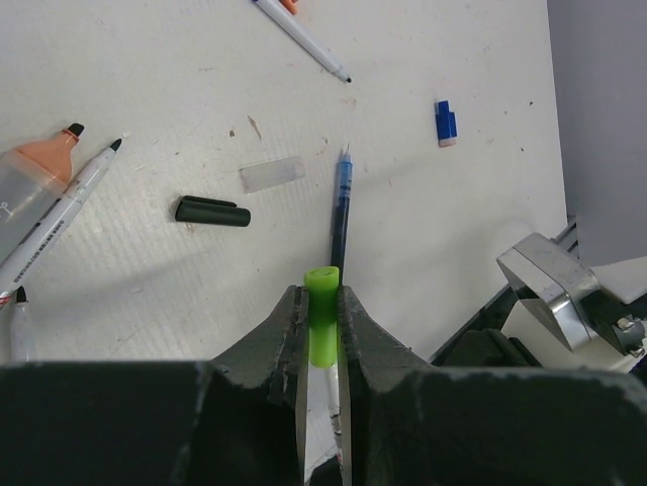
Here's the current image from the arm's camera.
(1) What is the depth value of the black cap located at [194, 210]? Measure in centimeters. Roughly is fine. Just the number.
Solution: 21
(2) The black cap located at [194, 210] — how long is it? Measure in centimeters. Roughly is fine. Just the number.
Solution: 4
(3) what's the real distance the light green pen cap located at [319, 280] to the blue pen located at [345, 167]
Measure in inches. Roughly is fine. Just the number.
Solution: 6
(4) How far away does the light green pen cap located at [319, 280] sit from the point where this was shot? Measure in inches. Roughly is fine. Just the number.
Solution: 5
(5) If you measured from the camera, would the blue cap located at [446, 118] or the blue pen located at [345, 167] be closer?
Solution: blue pen
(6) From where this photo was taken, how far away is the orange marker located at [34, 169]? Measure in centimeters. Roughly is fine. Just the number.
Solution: 16
